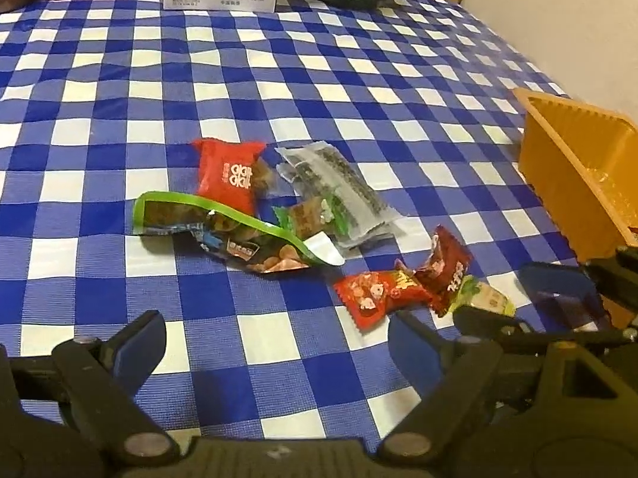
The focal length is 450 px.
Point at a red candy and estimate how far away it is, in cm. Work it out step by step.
Position in the image: (371, 293)
Edges: (347, 307), (413, 278)
Size in pixels = sqrt((413 - 347)**2 + (307 - 278)**2) = 72 px
Physical size ~ 4.0 cm
Depth = focal length * physical size / size in pixels = 450 * 4.0 / 72 = 25.0 cm
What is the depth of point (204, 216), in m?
0.226
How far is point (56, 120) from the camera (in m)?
0.301
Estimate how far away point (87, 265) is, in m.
0.227
